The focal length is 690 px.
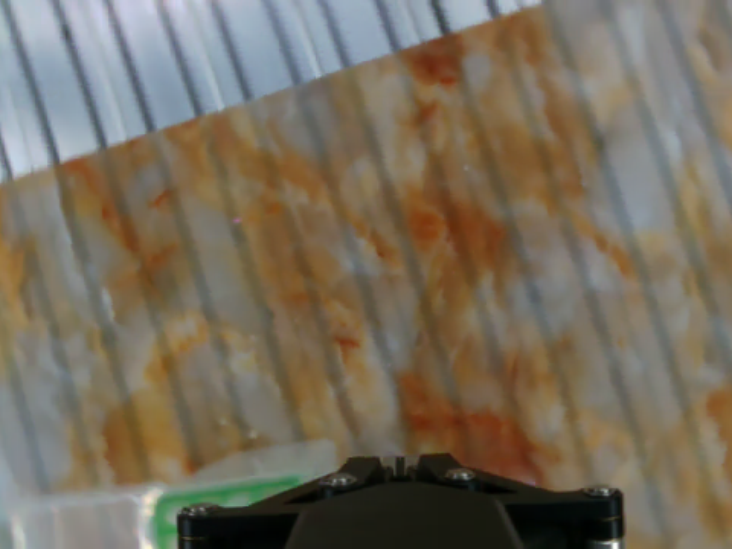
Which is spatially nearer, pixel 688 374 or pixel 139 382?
pixel 688 374

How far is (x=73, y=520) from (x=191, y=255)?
8.79 inches

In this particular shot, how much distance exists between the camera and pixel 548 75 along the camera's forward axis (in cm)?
52.0

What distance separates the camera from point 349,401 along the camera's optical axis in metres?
0.53

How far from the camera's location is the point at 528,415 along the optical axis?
50.9 centimetres

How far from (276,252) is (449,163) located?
0.15 meters

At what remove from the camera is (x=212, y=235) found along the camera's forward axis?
545 mm

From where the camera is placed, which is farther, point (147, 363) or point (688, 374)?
point (147, 363)

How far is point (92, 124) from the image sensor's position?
1.839ft

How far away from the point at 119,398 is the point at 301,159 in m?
0.23

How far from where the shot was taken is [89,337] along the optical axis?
55.1 centimetres

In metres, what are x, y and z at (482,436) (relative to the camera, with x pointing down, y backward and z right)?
(0.122, -0.513, 0.088)

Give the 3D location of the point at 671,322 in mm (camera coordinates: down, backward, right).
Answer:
(36, -500, 227)

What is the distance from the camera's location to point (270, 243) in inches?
21.22

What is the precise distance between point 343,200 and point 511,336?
0.542 feet

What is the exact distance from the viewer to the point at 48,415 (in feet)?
1.81

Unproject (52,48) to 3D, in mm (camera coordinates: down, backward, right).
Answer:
(-180, -568, -248)

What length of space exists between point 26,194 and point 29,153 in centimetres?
3.3

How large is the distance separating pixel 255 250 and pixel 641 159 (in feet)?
0.99

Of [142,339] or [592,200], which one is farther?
[142,339]

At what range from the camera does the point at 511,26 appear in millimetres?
525
